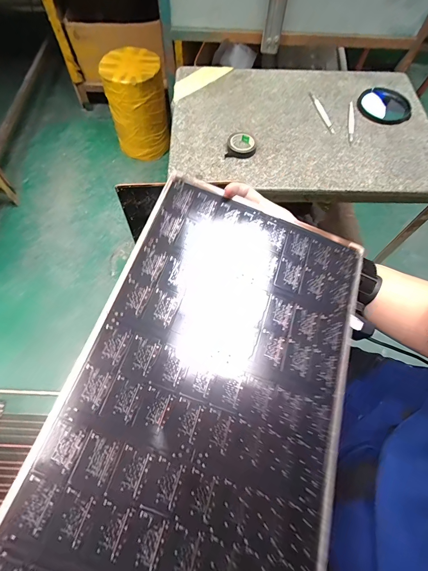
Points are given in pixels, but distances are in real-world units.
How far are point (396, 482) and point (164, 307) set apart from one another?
0.267m

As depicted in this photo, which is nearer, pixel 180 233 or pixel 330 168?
pixel 180 233

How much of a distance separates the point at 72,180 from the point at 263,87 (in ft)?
2.877

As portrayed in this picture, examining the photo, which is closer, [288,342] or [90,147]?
[288,342]

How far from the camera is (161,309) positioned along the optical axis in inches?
11.32

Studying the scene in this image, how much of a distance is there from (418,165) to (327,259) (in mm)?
497

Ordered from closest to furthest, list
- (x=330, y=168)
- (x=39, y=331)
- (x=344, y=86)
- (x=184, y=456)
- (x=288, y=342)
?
(x=184, y=456) < (x=288, y=342) < (x=330, y=168) < (x=344, y=86) < (x=39, y=331)

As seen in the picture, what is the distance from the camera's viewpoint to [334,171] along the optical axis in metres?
0.612

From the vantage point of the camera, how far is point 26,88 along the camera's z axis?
3.807ft

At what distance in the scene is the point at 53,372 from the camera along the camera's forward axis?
0.953 m

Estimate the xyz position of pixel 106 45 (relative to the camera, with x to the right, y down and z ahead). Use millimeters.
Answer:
(-415, -923, 1120)

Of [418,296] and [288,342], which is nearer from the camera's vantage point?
[288,342]

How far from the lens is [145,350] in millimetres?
273

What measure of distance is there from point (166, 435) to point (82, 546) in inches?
3.58

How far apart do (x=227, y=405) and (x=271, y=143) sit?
22.47 inches

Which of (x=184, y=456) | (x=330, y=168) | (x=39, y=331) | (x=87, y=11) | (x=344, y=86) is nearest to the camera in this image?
(x=184, y=456)

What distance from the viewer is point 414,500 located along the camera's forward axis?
0.246 meters

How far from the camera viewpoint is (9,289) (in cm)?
97.2

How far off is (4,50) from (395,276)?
195.3 cm

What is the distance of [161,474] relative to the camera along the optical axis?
0.240 meters

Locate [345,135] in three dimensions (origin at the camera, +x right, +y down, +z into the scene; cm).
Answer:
(29.8, -33.9, 65.8)

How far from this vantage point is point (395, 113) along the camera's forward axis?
70.8 centimetres

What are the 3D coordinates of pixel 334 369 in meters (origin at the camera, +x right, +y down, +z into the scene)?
(0.125, 0.087, 0.301)
